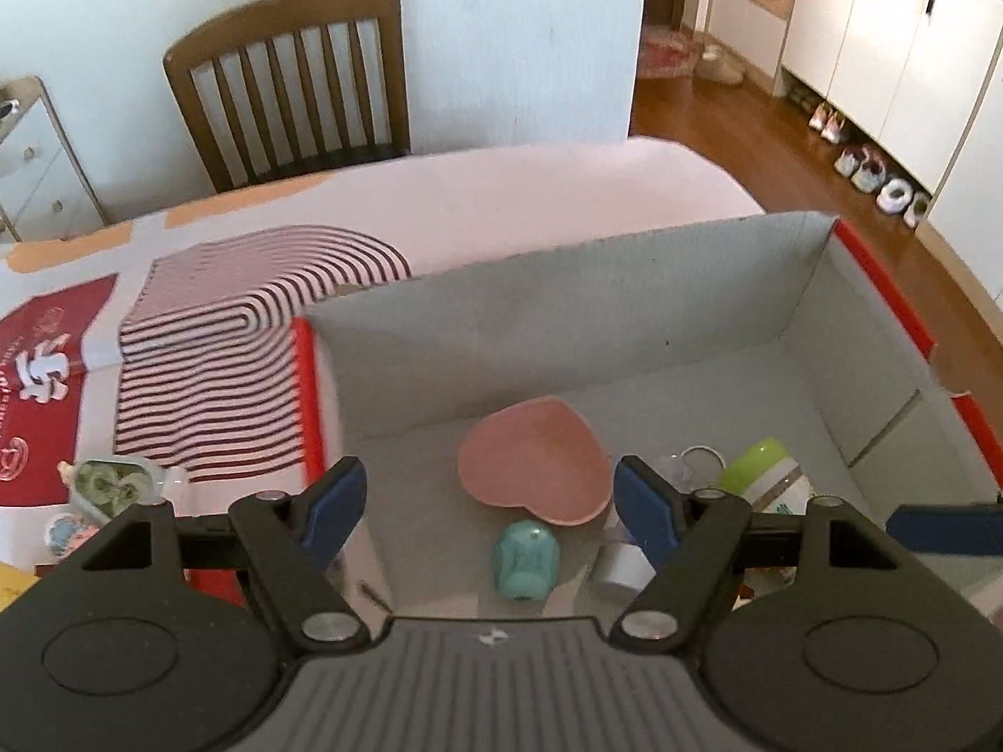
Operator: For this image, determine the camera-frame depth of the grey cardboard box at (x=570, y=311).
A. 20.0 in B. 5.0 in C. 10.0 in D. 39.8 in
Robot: C.
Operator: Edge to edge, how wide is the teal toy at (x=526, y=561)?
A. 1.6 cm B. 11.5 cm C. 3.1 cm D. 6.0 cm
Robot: C.
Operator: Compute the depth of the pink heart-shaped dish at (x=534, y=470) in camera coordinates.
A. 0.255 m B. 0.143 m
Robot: A.
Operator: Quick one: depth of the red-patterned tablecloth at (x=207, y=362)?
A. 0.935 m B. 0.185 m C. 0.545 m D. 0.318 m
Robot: D.
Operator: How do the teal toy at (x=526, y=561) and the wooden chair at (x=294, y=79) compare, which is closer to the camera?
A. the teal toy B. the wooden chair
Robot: A.
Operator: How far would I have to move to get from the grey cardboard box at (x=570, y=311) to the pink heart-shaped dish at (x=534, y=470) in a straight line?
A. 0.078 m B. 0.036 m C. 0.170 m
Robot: A.
